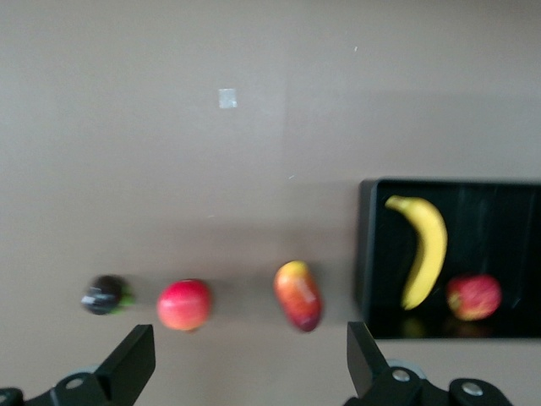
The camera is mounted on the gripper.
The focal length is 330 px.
If the end effector should aim straight at the banana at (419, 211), what in-plane move is needed?
1) 24.2 cm right, then 2.3 cm down
2) 24.2 cm left, then 2.3 cm up
3) 24.2 cm left, then 2.3 cm down
4) 24.2 cm right, then 2.3 cm up
4) 24.2 cm right, then 2.3 cm up
Along the direction of approach, how far does the banana lie ahead of the tips?
1) 35.7 cm
2) 65.8 cm
3) 19.4 cm
4) 121.2 cm
1) 35.7 cm
